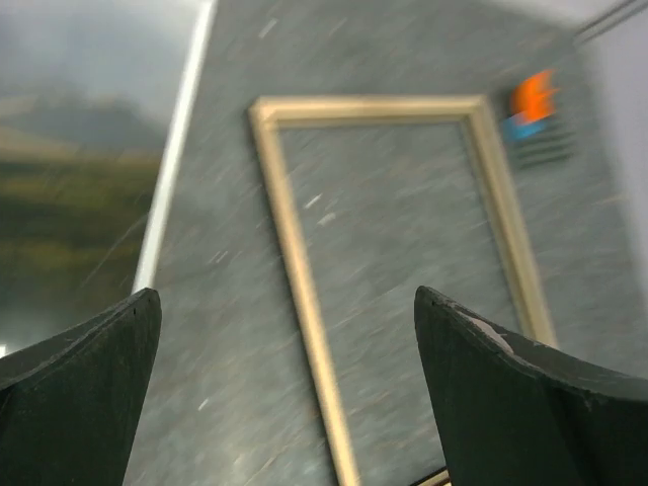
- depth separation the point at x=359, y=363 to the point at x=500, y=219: 175 mm
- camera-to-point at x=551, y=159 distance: 754 mm
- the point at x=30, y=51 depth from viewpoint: 379 mm
